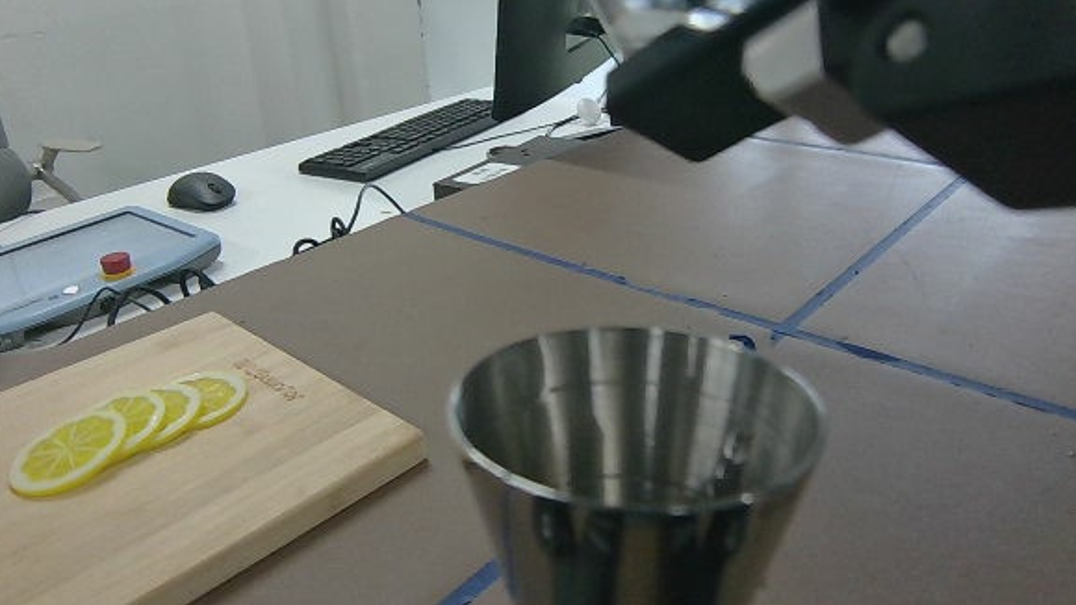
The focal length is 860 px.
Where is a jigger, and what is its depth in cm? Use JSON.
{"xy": [633, 490], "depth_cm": 23.6}
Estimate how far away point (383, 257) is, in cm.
73.2
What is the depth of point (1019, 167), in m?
0.12
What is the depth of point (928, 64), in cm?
11.9
